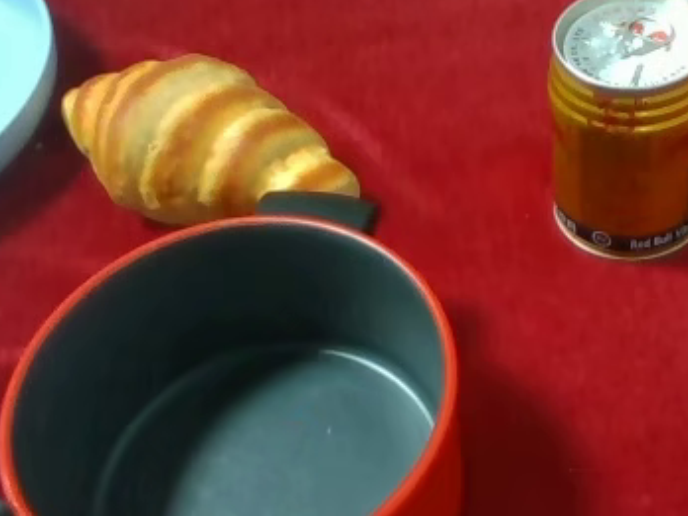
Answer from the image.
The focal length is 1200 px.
Prompt: Range to pixel (x=240, y=18)? Don't use digits.
Response: twenty-five inches

Prompt: Can you measure pixel (x=240, y=18) to pixel (x=374, y=123)? Don't use digits.
Response: four inches

Prompt: What's the z-distance of pixel (x=661, y=238) from the camera? Don't use digits.
Response: nineteen inches

Prompt: Compute the depth of pixel (x=374, y=123) in camera coordinates. Don't use digits.
Response: twenty-two inches

Prompt: At what distance from the camera does pixel (x=32, y=418) appear? Don't use digits.
Response: sixteen inches

Prompt: Okay, pixel (x=321, y=76) versus pixel (x=335, y=244): which one's closer to the camera?
Response: pixel (x=335, y=244)

